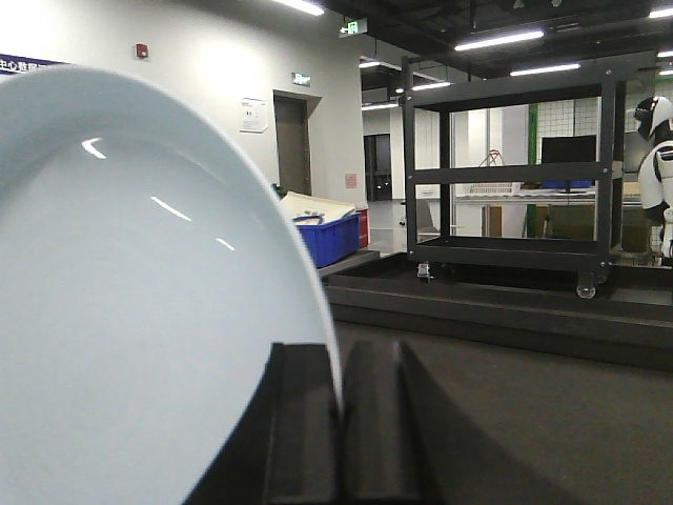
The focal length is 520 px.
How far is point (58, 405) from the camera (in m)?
0.161
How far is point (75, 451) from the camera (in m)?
0.158
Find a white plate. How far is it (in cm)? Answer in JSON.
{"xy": [155, 267], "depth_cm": 16.1}
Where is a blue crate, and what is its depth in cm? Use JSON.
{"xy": [332, 241], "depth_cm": 193.1}
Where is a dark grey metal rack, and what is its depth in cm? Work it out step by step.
Position in the image: (583, 257)
Endpoints: (518, 266), (519, 77)
Size in pixels = sqrt((519 - 518)^2 + (266 - 77)^2) = 189 px
Physical size ≈ 57.9 cm
Depth = focal length * physical size / size in pixels = 520 * 57.9 / 189 = 159.3 cm
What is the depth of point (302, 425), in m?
0.083
